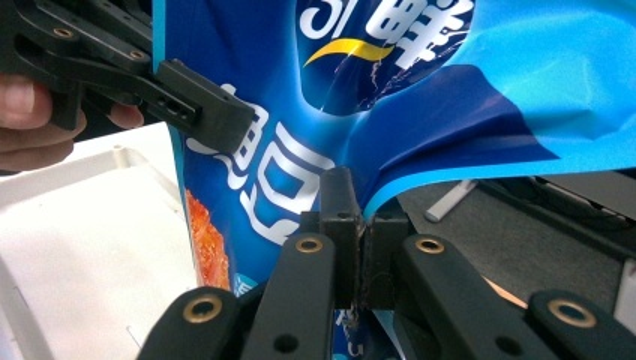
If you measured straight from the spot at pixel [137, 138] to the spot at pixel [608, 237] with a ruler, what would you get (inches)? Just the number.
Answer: 79.5
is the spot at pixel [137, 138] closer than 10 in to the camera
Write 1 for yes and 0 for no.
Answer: 0
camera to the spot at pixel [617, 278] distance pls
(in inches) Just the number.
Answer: 53.3
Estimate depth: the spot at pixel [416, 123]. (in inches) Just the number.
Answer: 3.4
